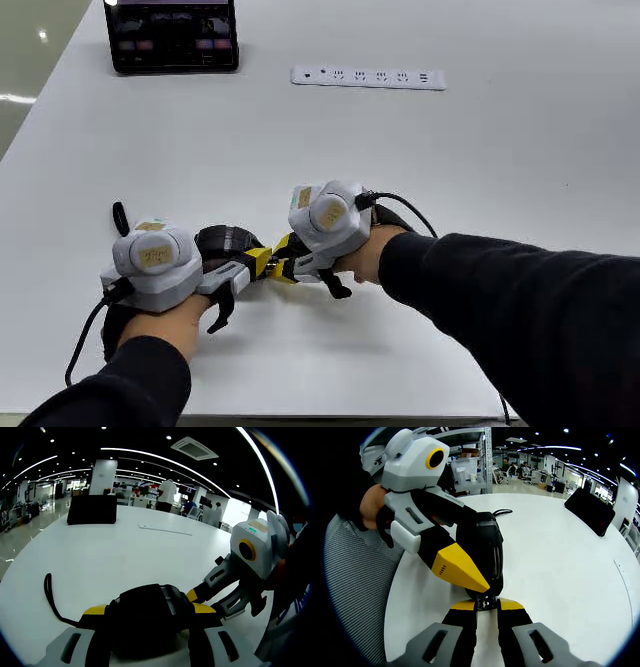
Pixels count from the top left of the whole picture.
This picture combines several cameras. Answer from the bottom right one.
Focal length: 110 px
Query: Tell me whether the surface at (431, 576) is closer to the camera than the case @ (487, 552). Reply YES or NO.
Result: NO
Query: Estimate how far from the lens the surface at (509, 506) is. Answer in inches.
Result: I'd say 12.5 in.
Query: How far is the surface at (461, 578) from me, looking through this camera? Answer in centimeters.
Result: Depth: 7.9 cm.
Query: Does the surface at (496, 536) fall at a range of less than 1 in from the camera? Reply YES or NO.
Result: NO
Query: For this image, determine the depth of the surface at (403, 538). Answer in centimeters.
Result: Depth: 6.5 cm.
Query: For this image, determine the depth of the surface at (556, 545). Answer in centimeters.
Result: About 18.6 cm.
